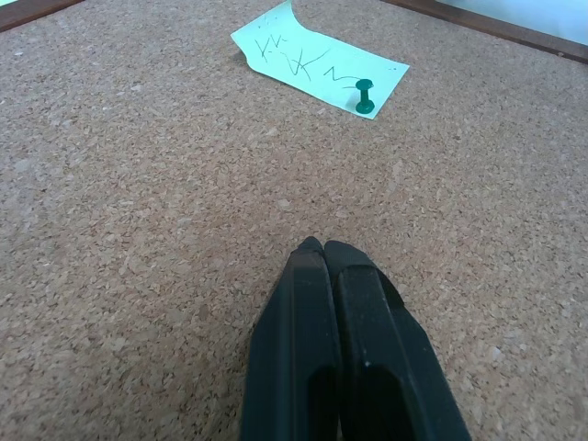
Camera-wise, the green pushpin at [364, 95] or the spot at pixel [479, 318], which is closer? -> The nearer one is the spot at pixel [479, 318].
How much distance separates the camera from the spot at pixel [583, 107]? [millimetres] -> It's roughly 170mm from the lens.
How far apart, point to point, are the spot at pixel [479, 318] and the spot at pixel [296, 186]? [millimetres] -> About 68mm.
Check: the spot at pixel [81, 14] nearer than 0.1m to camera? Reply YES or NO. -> NO
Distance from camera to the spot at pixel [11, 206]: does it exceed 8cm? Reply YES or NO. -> YES
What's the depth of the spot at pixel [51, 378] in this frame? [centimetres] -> I'd estimate 8.2cm.
